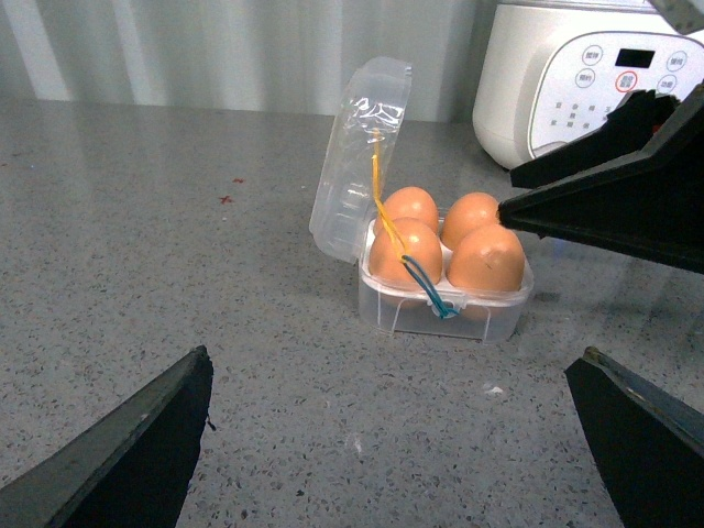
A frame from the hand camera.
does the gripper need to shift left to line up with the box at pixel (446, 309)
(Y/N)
N.
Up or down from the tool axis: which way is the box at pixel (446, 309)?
Down.
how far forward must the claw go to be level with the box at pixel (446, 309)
About 116 millimetres.
